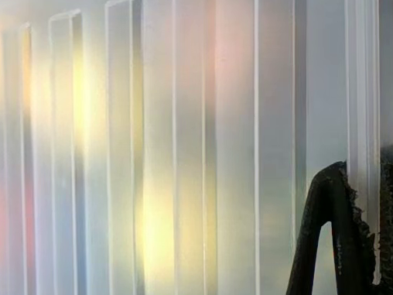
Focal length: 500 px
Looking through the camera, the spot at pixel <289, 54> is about 16.8 cm away.
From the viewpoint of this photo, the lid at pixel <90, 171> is 22.6 cm away.
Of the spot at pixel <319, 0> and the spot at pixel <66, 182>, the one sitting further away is the spot at pixel <66, 182>.
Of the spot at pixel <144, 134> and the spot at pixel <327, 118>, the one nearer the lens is the spot at pixel <327, 118>.
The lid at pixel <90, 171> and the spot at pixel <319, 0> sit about 12.0 cm from each other.
